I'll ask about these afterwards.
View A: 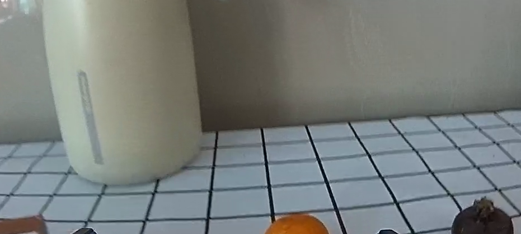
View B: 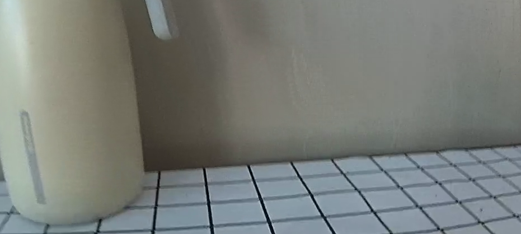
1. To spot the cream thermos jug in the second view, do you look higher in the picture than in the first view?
No.
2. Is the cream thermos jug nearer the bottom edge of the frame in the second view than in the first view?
Yes.
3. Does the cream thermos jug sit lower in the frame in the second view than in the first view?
Yes.
